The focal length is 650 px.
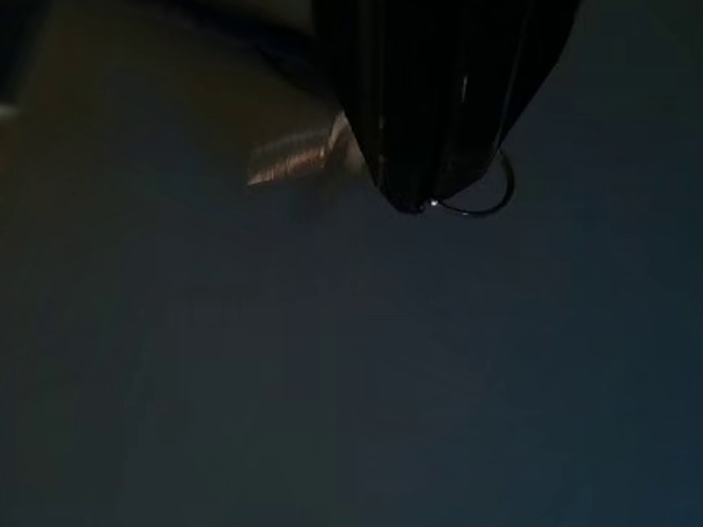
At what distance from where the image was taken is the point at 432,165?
0.090 metres

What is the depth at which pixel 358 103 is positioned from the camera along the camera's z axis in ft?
0.271

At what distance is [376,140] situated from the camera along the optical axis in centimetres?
8.8

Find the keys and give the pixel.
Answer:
[301, 158]

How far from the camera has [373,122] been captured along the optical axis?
0.276 ft

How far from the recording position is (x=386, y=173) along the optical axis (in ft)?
0.311

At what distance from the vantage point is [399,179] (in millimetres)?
95
